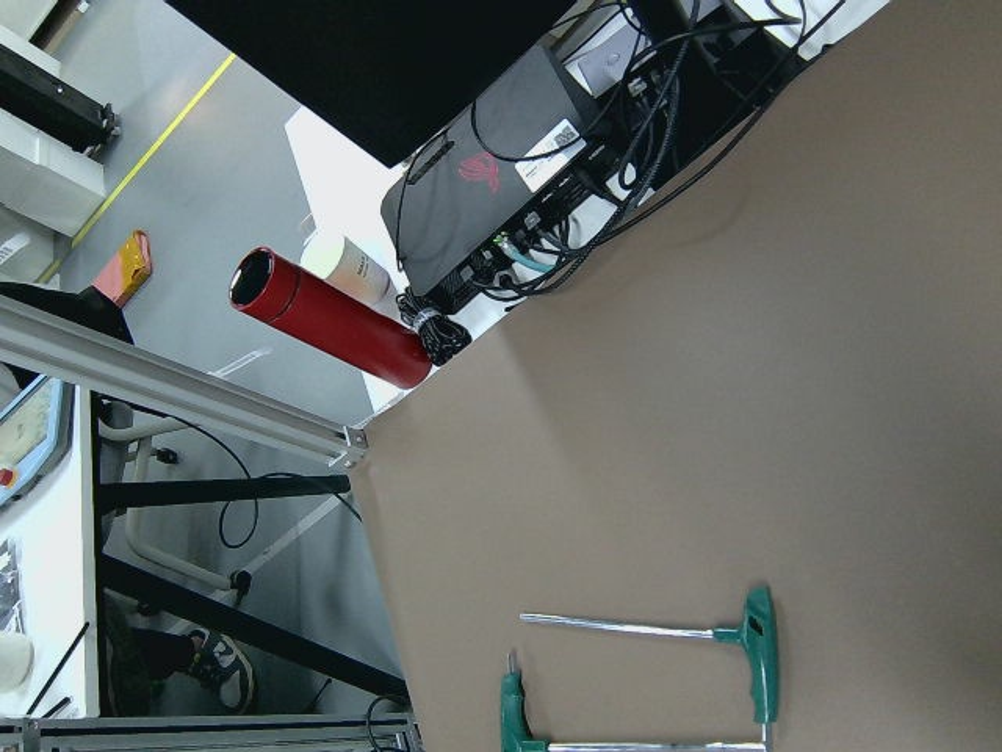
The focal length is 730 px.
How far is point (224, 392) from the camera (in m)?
0.599
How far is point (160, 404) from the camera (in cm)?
56.8
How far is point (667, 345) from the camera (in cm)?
56.9
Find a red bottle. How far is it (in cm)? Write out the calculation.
Position in the image: (329, 323)
Opposite edges: (318, 349), (345, 294)
Apparent size = √((345 - 318)² + (349 - 294)²) = 61 px
True size ≈ 6.0 cm
Depth = focal length × true size / apparent size = 730 × 6.0 / 61 = 71.8 cm
